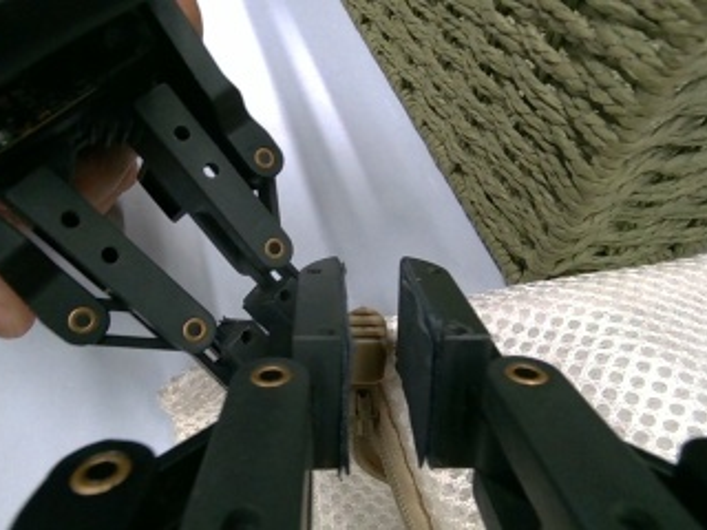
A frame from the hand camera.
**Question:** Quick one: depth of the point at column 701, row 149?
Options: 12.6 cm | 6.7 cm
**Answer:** 12.6 cm

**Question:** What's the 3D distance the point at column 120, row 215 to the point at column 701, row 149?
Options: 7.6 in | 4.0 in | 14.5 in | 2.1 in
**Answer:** 7.6 in

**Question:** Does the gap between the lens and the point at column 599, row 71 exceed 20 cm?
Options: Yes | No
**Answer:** No

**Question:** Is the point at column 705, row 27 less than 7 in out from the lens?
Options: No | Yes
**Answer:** Yes

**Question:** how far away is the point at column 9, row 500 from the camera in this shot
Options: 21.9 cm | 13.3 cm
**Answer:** 13.3 cm

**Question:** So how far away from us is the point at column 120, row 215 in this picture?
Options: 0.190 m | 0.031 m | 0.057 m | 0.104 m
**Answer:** 0.190 m

